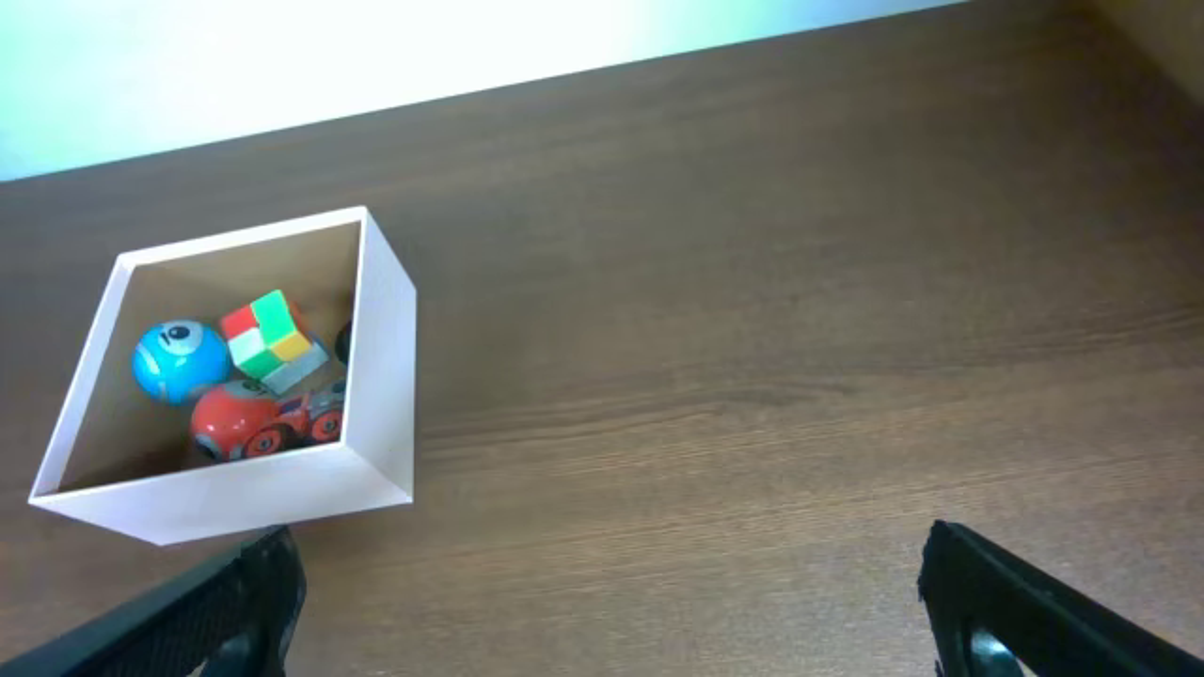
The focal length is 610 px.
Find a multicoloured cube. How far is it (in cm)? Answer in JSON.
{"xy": [277, 354], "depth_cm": 45.4}
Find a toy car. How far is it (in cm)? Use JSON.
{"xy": [249, 425], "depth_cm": 41.3}
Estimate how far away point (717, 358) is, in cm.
44.9
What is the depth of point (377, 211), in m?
0.581
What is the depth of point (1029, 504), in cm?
36.8
